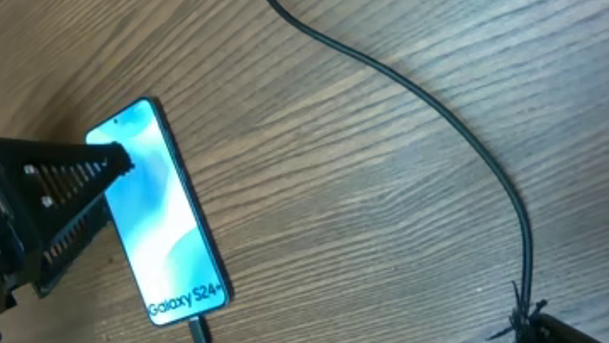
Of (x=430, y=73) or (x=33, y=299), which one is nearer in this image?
(x=430, y=73)

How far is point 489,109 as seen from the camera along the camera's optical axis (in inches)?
12.22

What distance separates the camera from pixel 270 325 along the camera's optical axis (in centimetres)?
37.9

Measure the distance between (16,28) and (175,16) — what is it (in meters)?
0.168

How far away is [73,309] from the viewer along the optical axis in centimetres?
45.1

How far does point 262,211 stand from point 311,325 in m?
0.080

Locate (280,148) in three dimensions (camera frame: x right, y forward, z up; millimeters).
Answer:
(-16, 361, 15)

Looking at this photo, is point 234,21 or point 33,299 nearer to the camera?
point 234,21

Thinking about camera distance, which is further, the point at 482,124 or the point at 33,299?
the point at 33,299

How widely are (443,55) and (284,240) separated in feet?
0.503

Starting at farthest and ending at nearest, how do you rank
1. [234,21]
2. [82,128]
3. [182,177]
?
[82,128] → [182,177] → [234,21]

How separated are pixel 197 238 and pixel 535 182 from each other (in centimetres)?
21.6

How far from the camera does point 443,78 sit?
0.318 m

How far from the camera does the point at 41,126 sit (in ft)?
1.454

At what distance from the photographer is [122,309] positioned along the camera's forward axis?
43.0 centimetres

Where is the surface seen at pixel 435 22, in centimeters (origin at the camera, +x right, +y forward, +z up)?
(7.3, 31.5, 8.4)

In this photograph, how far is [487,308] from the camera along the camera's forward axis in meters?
0.324

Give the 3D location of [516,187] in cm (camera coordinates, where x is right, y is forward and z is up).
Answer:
(11.3, 31.0, -0.8)

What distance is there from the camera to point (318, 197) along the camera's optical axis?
0.355 metres

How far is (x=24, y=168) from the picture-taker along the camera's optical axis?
0.978ft

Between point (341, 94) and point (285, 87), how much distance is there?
38mm

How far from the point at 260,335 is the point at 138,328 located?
0.108 m

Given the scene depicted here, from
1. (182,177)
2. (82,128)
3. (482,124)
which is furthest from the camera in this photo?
(82,128)
